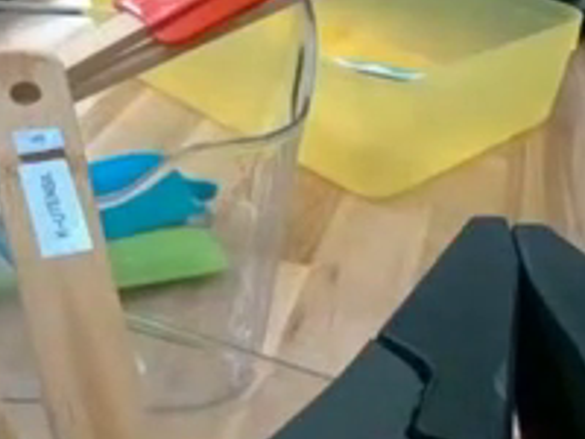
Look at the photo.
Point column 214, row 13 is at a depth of 40.9 cm.
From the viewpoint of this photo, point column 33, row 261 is 24.6 cm away.
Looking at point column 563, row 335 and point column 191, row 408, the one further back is point column 191, row 408.
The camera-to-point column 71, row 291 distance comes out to 24.5 cm.
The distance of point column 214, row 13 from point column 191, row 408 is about 16.4 cm.
